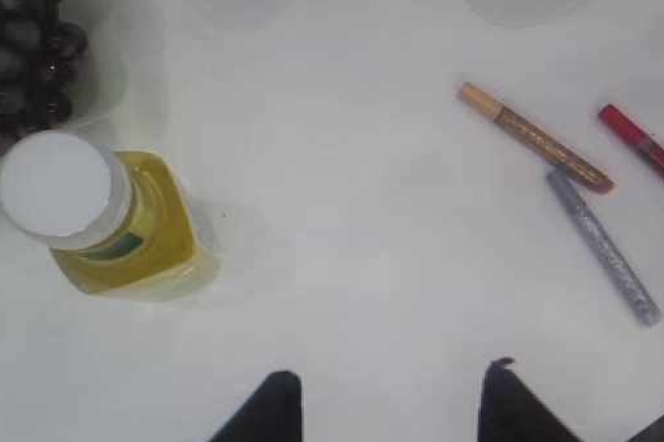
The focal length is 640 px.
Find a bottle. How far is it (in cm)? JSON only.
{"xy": [114, 220], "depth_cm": 23.2}
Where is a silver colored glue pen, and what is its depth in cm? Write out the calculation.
Location: (617, 268)
Endpoints: (553, 170), (654, 322)
Size in pixels = sqrt((654 - 553)^2 + (322 - 170)^2) = 182 px
True size: about 12.9 cm
Depth = focal length * true size / size in pixels = 640 * 12.9 / 182 = 45.4 cm
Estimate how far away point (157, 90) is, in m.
0.43
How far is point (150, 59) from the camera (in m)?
0.43
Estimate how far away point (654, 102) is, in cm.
47.8
